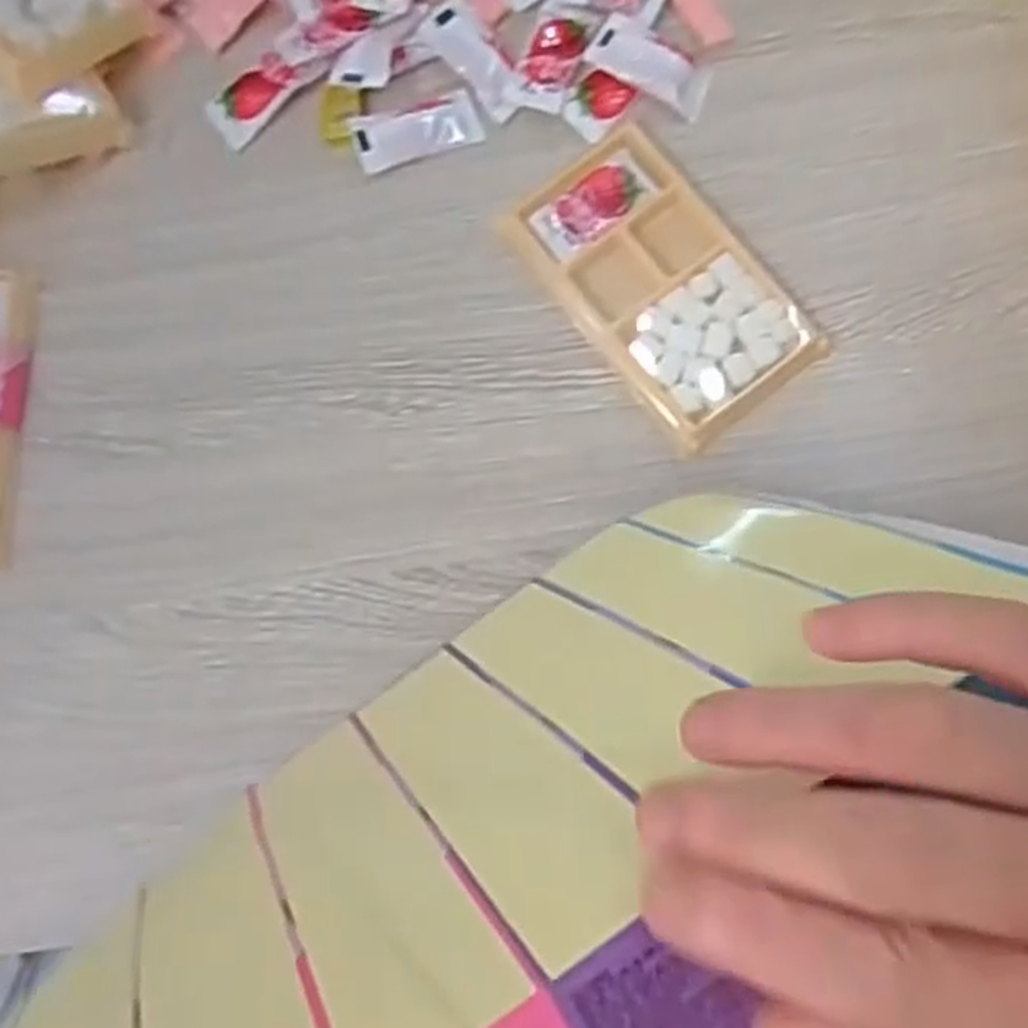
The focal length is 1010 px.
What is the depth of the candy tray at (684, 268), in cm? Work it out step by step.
Endpoints: (567, 167), (763, 399)
Physical span ~ 12.9 cm
Span in the image = sqrt((763 - 567)**2 + (399 - 167)**2) = 304 px
Depth = focal length * physical span / span in the image = 1010 * 12.9 / 304 = 42.9 cm
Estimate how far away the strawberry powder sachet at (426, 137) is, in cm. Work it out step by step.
Endpoints: (355, 149), (478, 113)
Physical span ~ 5.7 cm
Span in the image = sqrt((478 - 355)**2 + (149 - 113)**2) = 128 px
Depth = focal length * physical span / span in the image = 1010 * 5.7 / 128 = 45.0 cm
